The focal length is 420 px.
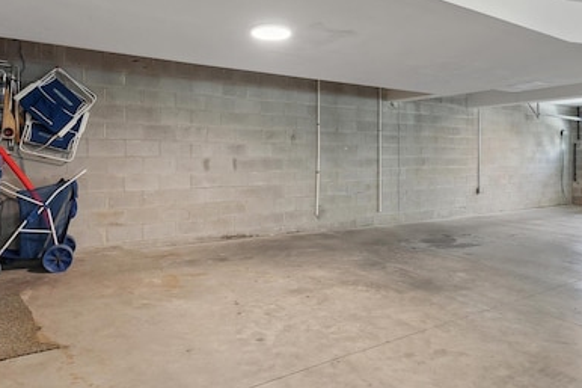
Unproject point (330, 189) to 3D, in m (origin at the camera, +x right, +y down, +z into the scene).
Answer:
(0.56, -0.09, 5.93)

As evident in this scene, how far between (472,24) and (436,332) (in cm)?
200

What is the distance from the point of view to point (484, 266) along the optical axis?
4129mm

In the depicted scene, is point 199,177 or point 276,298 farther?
point 199,177

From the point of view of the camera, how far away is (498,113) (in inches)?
323

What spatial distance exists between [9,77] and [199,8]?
2194mm

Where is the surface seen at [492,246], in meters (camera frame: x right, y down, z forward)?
(2.37, 0.60, 5.06)

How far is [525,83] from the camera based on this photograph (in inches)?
207

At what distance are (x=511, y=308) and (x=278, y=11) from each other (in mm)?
2536

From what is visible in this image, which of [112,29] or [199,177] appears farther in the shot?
[199,177]

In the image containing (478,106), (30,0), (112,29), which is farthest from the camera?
(478,106)

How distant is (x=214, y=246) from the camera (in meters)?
4.71

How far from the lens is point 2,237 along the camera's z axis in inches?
149

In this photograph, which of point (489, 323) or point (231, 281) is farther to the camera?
point (231, 281)

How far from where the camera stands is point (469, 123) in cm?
765

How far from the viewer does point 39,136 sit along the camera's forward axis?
12.3 feet

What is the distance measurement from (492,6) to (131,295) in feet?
10.1

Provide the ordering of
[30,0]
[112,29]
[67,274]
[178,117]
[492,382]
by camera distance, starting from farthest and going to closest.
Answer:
1. [178,117]
2. [67,274]
3. [112,29]
4. [30,0]
5. [492,382]

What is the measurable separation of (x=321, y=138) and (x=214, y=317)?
3.54m

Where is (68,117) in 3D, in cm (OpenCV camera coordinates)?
(-205, -72, 378)

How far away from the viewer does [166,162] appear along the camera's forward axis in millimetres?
4529

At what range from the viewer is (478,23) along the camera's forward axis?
2734mm

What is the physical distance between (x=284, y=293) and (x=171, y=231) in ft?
6.37
